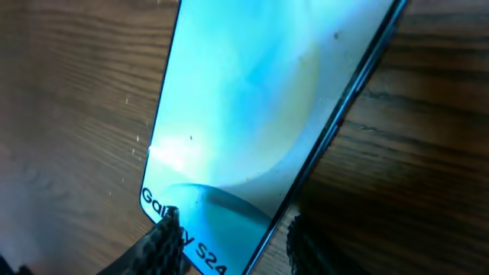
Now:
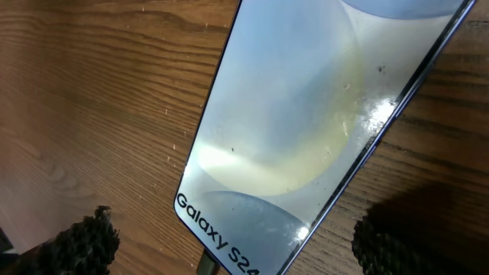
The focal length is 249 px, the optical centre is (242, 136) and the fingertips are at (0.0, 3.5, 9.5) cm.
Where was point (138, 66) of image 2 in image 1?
[96, 53]
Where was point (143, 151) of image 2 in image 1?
[108, 145]
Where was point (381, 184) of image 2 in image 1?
[347, 168]
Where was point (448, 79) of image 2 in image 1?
[415, 44]
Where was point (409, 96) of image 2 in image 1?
[371, 66]
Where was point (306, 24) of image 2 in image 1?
out of view
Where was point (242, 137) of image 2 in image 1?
[200, 124]
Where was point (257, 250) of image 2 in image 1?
[223, 245]
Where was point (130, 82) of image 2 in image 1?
[89, 71]
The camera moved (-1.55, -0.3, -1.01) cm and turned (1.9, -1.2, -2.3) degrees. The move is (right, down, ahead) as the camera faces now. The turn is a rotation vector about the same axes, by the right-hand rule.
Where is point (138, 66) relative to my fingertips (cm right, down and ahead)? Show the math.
In image 1: (96, 53)
Lens distortion: small
Without the rotation = (96, 53) rotated by (-1.9, 1.2, 2.3) degrees = (108, 57)
Parallax in x = 108 - 138 = -30 px
Pixels from centre = 108 - 242 = -134 px
Depth = (focal length * move right - pixels from centre * move ahead) / parallax = (249 * (-1.55) - (-134) * (-1.01)) / (-30) = (-385.95 - 135.34) / (-30) = -521.29 / (-30) = 17.4 cm
Right of the camera = (x - centre x) * depth / focal length = (138 - 242) * 17.4 / 249 = -7.3 cm
Down from the camera = (y - centre y) * depth / focal length = (66 - 136) * 17.4 / 249 = -4.9 cm
From the fingertips = (right, down, depth) - fingertips = (-7.3, -4.9, 17.4) - (0.0, 3.5, 9.5) = (-7.3, -8.4, 7.9) cm
If I closed now, would that point be between the fingertips? no
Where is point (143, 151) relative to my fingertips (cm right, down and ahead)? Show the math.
In image 1: (108, 145)
Lens distortion: small
Without the rotation = (108, 145) rotated by (-1.9, 1.2, 2.3) degrees = (114, 148)
Parallax in x = 114 - 143 = -29 px
Pixels from centre = 114 - 242 = -128 px
Depth = (focal length * move right - pixels from centre * move ahead) / parallax = (249 * (-1.55) - (-128) * (-1.01)) / (-29) = (-385.95 - 129.28) / (-29) = -515.23 / (-29) = 17.8 cm
Right of the camera = (x - centre x) * depth / focal length = (143 - 242) * 17.8 / 249 = -7.1 cm
Down from the camera = (y - centre y) * depth / focal length = (151 - 136) * 17.8 / 249 = 1.1 cm
From the fingertips = (right, down, depth) - fingertips = (-7.1, 1.1, 17.8) - (0.0, 3.5, 9.5) = (-7.1, -2.4, 8.3) cm
If I closed now, would that point be between the fingertips? no
